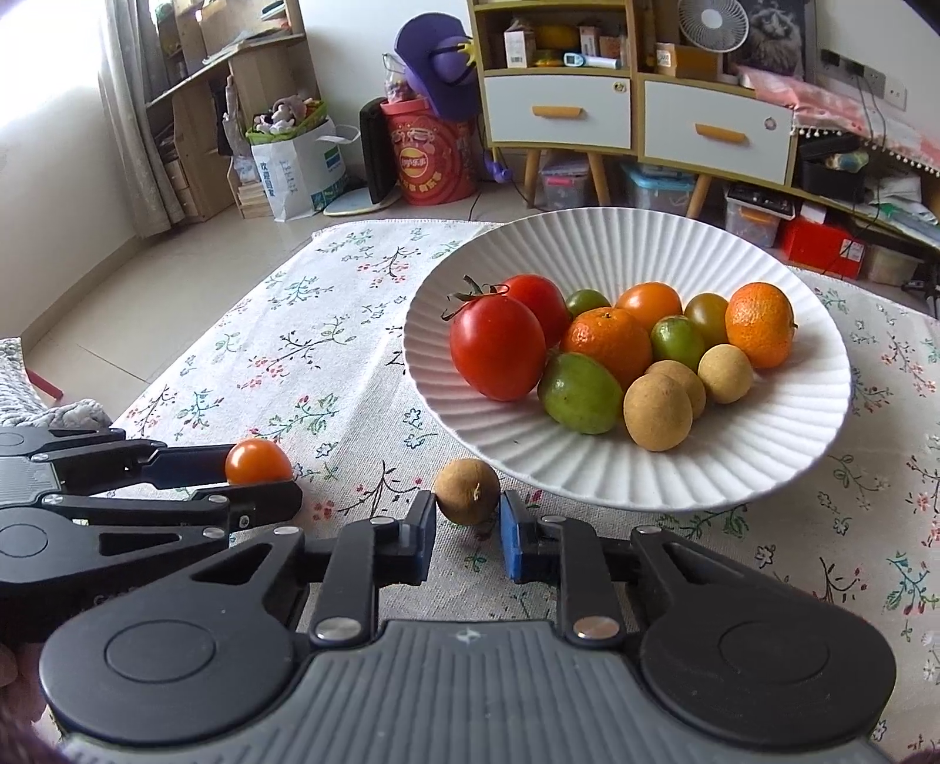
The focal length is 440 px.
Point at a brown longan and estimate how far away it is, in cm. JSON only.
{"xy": [467, 491], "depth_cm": 13.3}
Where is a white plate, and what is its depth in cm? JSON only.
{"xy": [762, 469], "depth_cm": 11.7}
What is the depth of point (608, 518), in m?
0.16
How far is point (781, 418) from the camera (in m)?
0.14
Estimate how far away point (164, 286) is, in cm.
123.0
